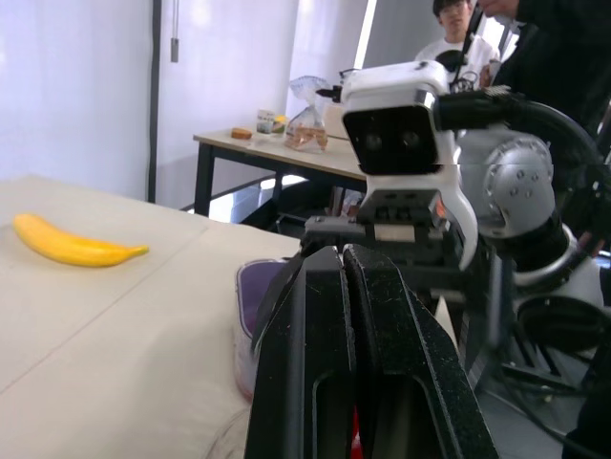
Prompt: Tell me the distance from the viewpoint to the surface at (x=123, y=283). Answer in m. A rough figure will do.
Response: It's roughly 0.45 metres from the lens.

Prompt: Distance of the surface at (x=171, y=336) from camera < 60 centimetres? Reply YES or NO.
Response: YES.

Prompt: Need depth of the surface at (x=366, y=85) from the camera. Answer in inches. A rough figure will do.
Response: The surface at (x=366, y=85) sits about 6 inches away.

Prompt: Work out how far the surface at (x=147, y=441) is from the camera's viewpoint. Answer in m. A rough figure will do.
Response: Around 0.27 metres.

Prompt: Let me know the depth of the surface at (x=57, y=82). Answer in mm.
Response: 859 millimetres or so.

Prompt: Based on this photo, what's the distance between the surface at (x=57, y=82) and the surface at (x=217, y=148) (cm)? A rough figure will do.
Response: My estimate is 48 centimetres.

